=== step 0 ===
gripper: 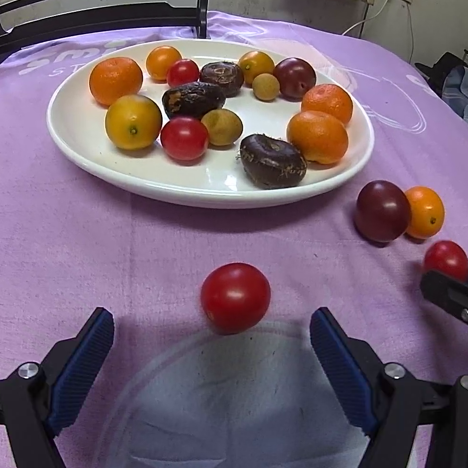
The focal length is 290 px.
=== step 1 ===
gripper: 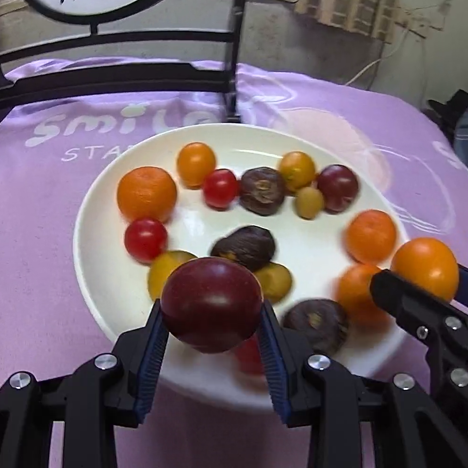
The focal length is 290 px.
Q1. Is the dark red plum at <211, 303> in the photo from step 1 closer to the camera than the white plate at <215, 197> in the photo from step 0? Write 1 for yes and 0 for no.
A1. 1

